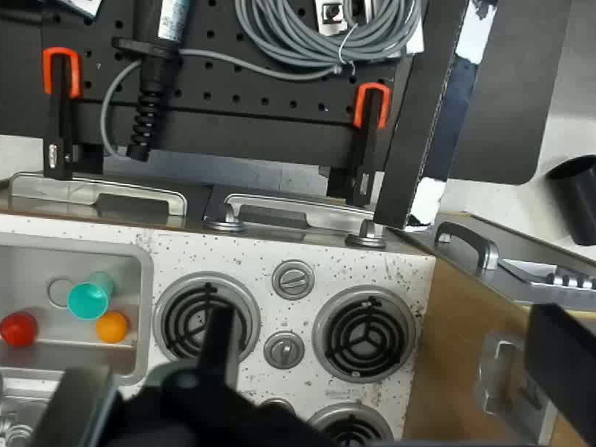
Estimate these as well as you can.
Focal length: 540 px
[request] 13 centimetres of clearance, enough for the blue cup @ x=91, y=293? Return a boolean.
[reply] true
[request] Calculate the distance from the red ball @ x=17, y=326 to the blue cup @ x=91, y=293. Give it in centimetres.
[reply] 12.7 centimetres
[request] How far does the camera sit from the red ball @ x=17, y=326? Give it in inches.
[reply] 26.9 inches
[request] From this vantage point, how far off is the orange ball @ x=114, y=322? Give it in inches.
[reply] 27.2 inches
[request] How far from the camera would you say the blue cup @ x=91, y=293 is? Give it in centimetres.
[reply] 64.2 centimetres
